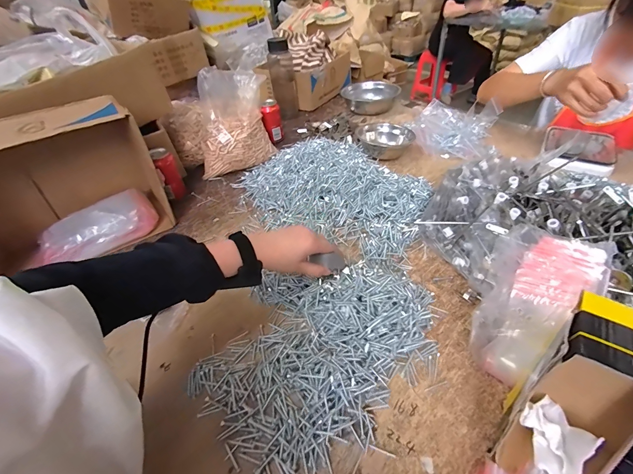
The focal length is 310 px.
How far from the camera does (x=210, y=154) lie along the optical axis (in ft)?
2.634

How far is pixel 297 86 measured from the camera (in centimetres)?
110.2

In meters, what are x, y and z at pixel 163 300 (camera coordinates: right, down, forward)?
(-0.194, 0.081, 0.396)

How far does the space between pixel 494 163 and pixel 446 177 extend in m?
0.115

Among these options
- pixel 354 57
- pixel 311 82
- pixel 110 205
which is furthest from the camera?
pixel 354 57

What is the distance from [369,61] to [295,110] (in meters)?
1.780

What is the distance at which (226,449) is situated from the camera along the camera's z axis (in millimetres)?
361

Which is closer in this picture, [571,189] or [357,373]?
[357,373]

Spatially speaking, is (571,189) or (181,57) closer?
(571,189)

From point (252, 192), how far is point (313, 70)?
0.638 meters

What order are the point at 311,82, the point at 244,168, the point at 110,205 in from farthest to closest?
1. the point at 311,82
2. the point at 244,168
3. the point at 110,205

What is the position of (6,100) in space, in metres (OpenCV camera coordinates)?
(-0.537, -0.237, 0.539)

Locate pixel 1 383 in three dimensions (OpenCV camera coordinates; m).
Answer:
(-0.223, 0.104, 0.223)

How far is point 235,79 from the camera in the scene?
0.841m

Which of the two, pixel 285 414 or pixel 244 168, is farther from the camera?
pixel 244 168

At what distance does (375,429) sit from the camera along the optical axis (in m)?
0.368

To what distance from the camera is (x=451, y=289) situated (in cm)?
51.4

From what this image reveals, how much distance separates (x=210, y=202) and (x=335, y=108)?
0.658 metres

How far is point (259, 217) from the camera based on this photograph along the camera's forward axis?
2.242ft

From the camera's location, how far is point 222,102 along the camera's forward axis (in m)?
0.949

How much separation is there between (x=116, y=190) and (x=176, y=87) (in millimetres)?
722

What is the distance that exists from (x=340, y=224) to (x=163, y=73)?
976 mm

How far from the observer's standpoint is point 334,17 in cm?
242.2
